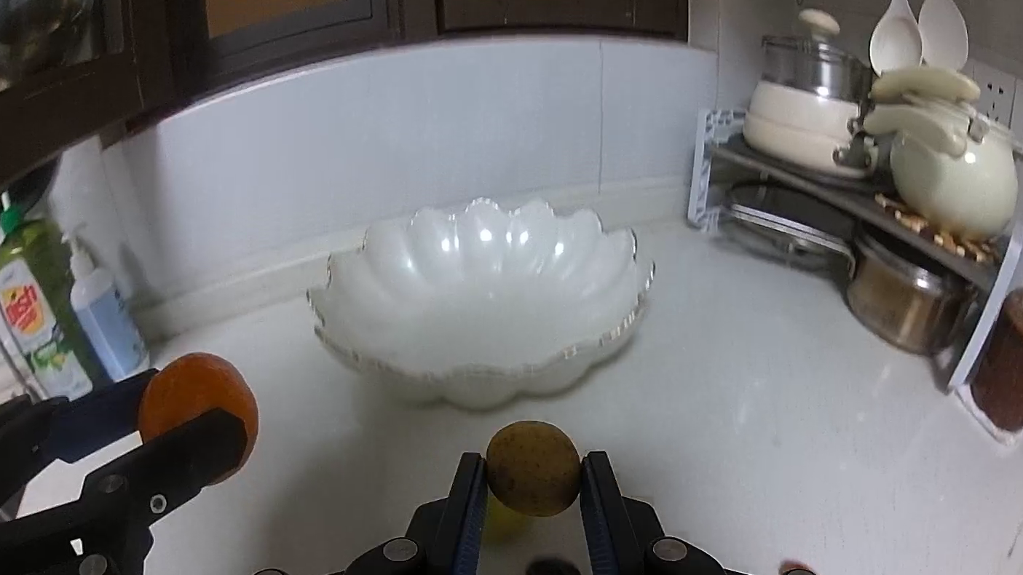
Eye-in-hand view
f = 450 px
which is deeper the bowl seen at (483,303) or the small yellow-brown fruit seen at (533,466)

The bowl

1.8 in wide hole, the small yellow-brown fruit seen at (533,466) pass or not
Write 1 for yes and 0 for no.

1

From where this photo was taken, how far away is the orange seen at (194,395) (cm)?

Approximately 9.8 cm

